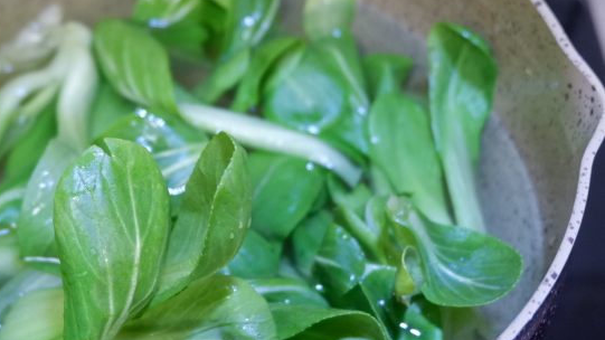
Tell me the width of the white stem at <270, 137> in the real world. Answer: roughly 0.8 centimetres
How long does the white stem at <270, 137> measure from end to end? Answer: roughly 5.8 centimetres
Compute the depth of the leafy green vegetable at <119, 242> in camera coordinates. Answer: roughly 37.5 centimetres
The white stem at <270, 137> is how far from the camera? Answer: roughly 47.6 centimetres
